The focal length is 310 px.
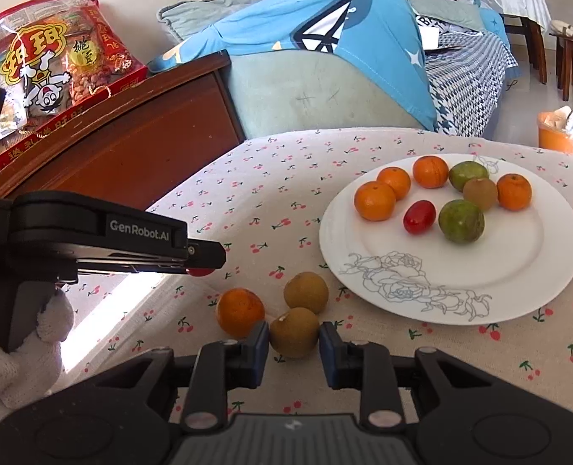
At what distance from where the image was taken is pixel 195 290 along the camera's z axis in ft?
0.81

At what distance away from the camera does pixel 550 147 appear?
0.50 m

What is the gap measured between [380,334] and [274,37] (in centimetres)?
41.2

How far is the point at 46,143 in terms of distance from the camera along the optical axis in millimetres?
288

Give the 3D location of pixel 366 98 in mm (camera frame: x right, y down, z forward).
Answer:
(103, -176, 373)

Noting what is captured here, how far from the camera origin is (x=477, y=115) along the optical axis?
0.67 m

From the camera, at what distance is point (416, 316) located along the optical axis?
0.492 feet

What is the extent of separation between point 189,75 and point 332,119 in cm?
22.7

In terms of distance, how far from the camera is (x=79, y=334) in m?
0.24

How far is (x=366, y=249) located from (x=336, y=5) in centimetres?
30.9

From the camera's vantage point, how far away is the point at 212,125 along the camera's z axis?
19.43 inches

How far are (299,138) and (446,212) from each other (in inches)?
12.31

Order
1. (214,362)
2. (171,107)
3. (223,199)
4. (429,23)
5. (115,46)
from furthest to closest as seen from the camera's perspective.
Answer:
(429,23) → (115,46) → (171,107) → (223,199) → (214,362)

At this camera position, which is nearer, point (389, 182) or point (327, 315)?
point (327, 315)

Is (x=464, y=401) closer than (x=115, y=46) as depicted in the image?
Yes

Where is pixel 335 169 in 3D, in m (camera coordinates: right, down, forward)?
(0.056, -0.073, 0.351)

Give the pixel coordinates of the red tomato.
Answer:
[199,271]

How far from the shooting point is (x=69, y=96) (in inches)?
17.49
